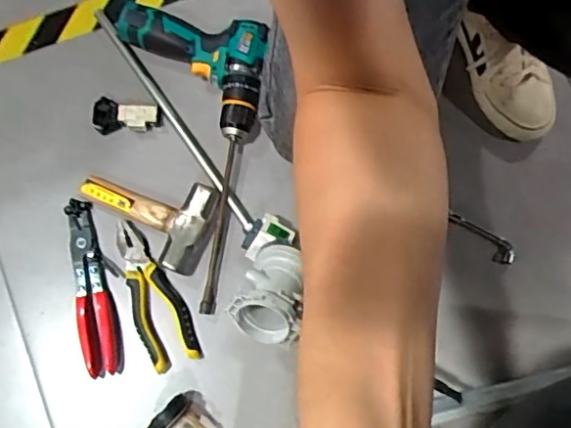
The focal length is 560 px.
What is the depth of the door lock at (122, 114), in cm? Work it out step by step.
Opposite edges: (92, 116), (162, 116)
Physical size parallel to the image plane: about 9.3 cm
Size in pixels = 162 - 92 = 70 px
Distance = focal length * physical size / size in pixels = 560 * 9.3 / 70 = 74.4 cm
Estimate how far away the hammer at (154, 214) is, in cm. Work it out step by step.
Opposite edges: (83, 181), (209, 241)
Physical size parallel to the image plane: about 17.7 cm
Size in pixels = sqrt((209 - 83)^2 + (241 - 181)^2) = 140 px
Distance = focal length * physical size / size in pixels = 560 * 17.7 / 140 = 70.8 cm
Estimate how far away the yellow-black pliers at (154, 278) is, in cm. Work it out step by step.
Opposite edges: (132, 223), (187, 356)
Physical size parallel to the image plane: about 17.9 cm
Size in pixels = sqrt((187 - 132)^2 + (356 - 223)^2) = 144 px
Distance = focal length * physical size / size in pixels = 560 * 17.9 / 144 = 69.6 cm
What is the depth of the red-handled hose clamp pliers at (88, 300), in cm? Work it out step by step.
Opposite edges: (74, 199), (103, 376)
Physical size parallel to the image plane: about 22.3 cm
Size in pixels = sqrt((103 - 74)^2 + (376 - 199)^2) = 179 px
Distance = focal length * physical size / size in pixels = 560 * 22.3 / 179 = 69.8 cm
